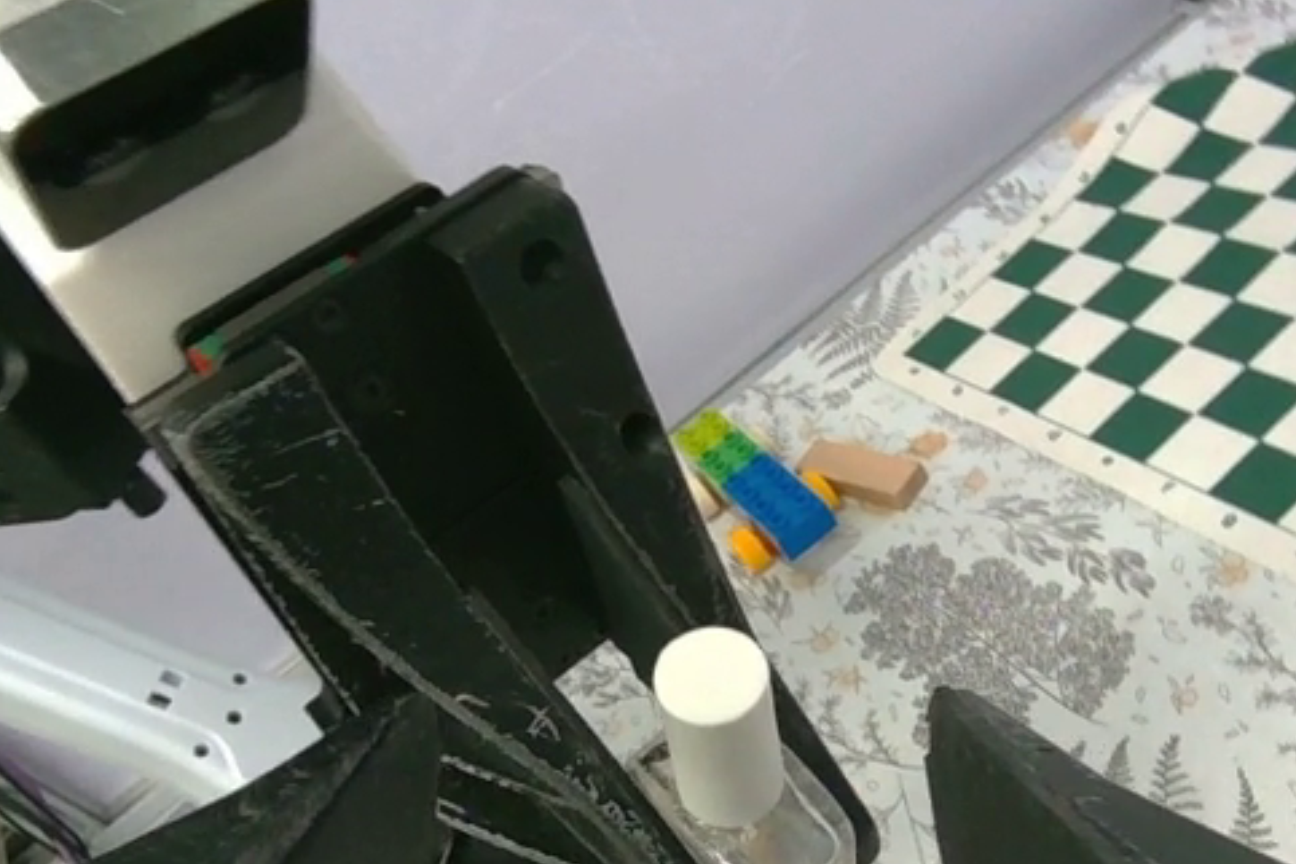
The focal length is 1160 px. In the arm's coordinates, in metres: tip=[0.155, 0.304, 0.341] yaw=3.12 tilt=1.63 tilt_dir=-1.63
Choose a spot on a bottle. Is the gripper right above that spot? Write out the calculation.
Bottle: pixel (749, 819)
Spot straight below the gripper: (689, 731)
Gap right in the image ≈ -0.005 m (measured parallel to the ground, though from here the point appears right of the landing spot)
Gap up in the image ≈ 0.003 m
Image right, in the arm's axes = (cos(yaw), sin(yaw)) = (cos(3.12), sin(3.12)) = (-1.000, 0.022)
Image up, in the arm's axes = (-sin(yaw), cos(yaw)) = (-0.022, -1.000)
Move = gap right × image right + gap up × image up = -0.005 × (-1.000, 0.022) + 0.003 × (-0.022, -1.000) = (0.005, -0.003) m
Target = tip + move = (0.155, 0.304) + (0.005, -0.003) = (0.160, 0.301) m
Length of the move = √(0.005² + (-0.003)²) = 0.006 m
Lined up (within 0.02 m)? 0.006 < 0.02, so yes
